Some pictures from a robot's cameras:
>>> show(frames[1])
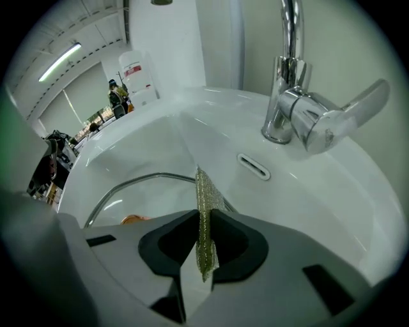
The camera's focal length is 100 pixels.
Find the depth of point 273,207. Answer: 11.4 centimetres
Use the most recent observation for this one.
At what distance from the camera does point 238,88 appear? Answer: 30.6 centimetres
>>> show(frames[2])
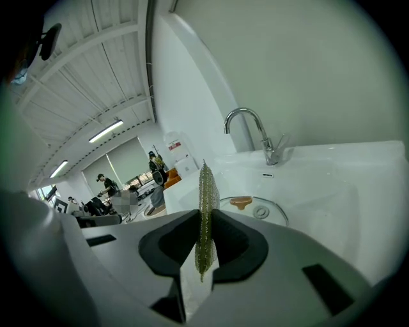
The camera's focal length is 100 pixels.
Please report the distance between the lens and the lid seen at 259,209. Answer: 34.6 centimetres
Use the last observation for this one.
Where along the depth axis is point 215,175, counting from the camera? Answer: 58.2 centimetres
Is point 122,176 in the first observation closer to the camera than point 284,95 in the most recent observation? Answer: yep
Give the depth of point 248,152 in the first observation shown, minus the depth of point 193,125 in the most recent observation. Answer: -84.0 centimetres
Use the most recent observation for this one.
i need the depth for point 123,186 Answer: 344.0 centimetres
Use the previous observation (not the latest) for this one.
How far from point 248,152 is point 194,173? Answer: 17.2 centimetres
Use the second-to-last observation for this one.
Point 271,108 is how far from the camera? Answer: 10.0 centimetres
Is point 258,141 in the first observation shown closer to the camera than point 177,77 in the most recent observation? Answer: yep
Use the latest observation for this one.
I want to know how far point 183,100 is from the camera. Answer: 89.2 centimetres
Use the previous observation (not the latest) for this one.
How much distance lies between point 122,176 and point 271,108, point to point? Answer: 41.4 centimetres
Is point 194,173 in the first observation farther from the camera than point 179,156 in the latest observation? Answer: nope
